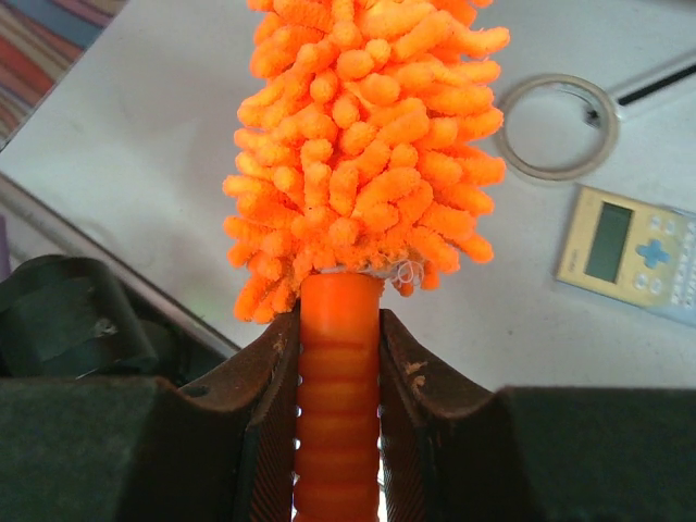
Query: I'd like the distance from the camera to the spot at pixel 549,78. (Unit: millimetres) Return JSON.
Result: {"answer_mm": 361}
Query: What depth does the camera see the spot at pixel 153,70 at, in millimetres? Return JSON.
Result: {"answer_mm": 408}
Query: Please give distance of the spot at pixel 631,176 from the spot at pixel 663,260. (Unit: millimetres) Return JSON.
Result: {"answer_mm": 75}
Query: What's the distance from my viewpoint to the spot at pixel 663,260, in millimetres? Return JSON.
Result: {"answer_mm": 307}
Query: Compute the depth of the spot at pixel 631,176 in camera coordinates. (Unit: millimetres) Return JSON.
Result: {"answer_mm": 339}
